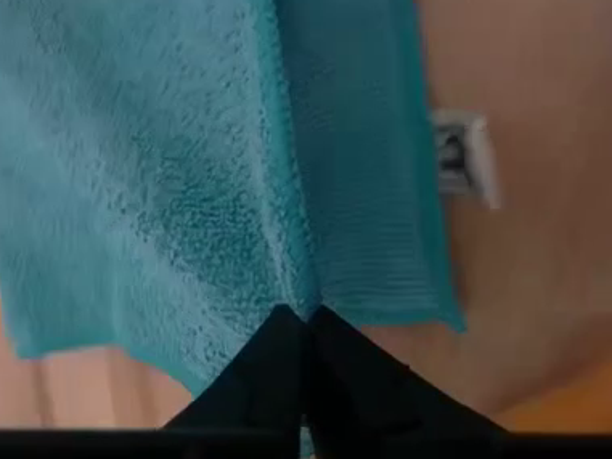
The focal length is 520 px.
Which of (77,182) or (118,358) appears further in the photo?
(118,358)

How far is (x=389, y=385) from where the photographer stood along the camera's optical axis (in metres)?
0.07

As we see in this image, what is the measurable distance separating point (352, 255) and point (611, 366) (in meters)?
0.07

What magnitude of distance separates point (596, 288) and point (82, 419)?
0.22 m

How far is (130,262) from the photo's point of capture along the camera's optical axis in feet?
0.58

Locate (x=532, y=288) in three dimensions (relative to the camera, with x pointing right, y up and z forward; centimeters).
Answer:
(5.7, -1.5, 13.6)

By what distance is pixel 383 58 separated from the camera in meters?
0.13

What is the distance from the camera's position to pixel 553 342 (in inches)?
5.35

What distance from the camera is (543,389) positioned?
0.14 metres

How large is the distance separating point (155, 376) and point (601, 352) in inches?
6.17

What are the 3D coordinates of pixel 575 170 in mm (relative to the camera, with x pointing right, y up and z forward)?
(62, 13, 126)

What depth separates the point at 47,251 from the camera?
20.5 centimetres

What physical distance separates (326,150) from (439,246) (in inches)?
1.50

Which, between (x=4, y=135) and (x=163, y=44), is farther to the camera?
(x=4, y=135)

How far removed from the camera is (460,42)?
0.419ft

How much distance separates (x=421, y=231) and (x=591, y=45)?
0.179 ft

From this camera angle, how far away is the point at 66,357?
23.0 cm

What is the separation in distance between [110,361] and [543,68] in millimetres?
193

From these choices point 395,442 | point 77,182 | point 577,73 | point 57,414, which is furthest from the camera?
point 57,414

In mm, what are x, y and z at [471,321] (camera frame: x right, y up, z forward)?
(44, -25, 144)

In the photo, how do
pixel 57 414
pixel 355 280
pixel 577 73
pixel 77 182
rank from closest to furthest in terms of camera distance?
pixel 577 73
pixel 355 280
pixel 77 182
pixel 57 414

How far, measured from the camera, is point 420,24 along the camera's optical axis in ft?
0.42

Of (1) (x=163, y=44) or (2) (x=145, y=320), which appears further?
(2) (x=145, y=320)
